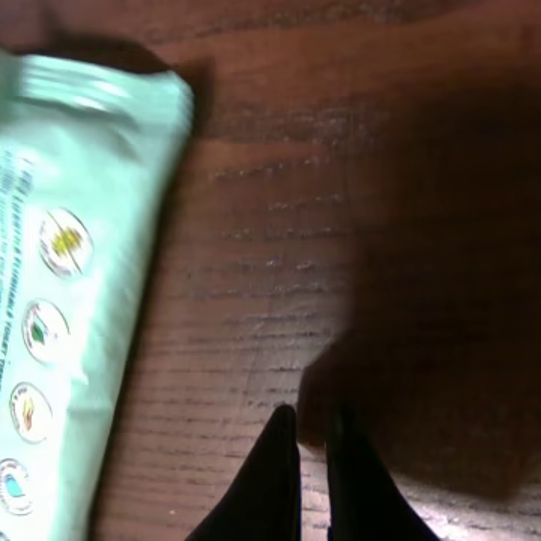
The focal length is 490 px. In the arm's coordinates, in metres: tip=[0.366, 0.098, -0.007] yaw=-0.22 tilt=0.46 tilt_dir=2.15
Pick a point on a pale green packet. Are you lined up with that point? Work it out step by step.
Pale green packet: pixel (18, 151)
Going straight down, the gripper lands at: (314, 436)
Offset right in the image ~ -0.060 m
Offset up in the image ~ 0.058 m
Image right, in the arm's axes = (cos(yaw), sin(yaw)) = (cos(-0.22), sin(-0.22)) = (0.976, -0.218)
Image up, in the arm's axes = (-sin(yaw), cos(yaw)) = (0.218, 0.976)
Move = offset right * image right + offset up * image up = -0.060 * (0.976, -0.218) + 0.058 * (0.218, 0.976) = (-0.046, 0.070) m
Goal = tip + move = (0.366, 0.098) + (-0.046, 0.070) = (0.320, 0.168) m
Length of the move = sqrt((-0.046)**2 + 0.070**2) = 0.084 m
Lined up (within 0.02 m)? 0.084 >= 0.02, so no
